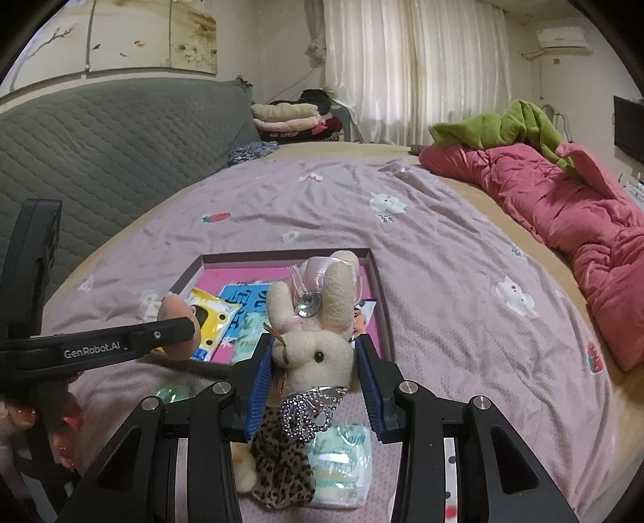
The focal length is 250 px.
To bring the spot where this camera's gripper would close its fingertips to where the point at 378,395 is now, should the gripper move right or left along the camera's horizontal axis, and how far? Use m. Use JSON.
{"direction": "right", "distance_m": 0.020}

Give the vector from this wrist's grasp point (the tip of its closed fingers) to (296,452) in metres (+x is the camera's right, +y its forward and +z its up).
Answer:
(-0.018, 0.030, -0.103)

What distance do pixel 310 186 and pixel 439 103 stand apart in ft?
8.076

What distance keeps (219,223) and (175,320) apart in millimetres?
447

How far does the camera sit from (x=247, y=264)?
1.362 feet

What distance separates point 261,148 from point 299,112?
1.778ft

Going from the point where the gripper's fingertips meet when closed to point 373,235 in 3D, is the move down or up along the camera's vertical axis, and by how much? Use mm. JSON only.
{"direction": "up", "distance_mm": 109}

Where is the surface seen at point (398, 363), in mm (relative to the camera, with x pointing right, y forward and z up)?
(86, 244, -93)

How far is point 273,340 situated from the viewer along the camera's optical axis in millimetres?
114

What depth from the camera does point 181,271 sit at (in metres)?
0.413

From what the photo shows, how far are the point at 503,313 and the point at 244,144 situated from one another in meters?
1.642

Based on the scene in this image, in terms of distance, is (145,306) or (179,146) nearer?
(145,306)

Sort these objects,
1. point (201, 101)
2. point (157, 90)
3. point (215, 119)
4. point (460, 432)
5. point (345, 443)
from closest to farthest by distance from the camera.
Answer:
1. point (460, 432)
2. point (345, 443)
3. point (157, 90)
4. point (201, 101)
5. point (215, 119)

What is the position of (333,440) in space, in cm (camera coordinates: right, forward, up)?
(1.3, 16.9, -13.3)

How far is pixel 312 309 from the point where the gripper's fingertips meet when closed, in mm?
19

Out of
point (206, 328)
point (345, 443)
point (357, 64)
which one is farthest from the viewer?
point (357, 64)

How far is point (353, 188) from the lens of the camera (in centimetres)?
66.9

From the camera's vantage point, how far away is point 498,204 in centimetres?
65.3

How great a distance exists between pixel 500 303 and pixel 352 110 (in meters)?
2.659

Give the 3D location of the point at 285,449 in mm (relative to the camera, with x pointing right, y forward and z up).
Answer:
(-26, 161, -138)

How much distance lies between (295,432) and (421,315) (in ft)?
0.822

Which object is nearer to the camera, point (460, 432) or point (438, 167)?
point (460, 432)

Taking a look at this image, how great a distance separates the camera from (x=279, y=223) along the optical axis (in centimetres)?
52.8

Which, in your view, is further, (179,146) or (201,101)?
(201,101)

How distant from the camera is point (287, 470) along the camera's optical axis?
0.145 meters

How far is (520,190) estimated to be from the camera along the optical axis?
549 mm

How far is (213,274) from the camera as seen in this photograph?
1.339 feet
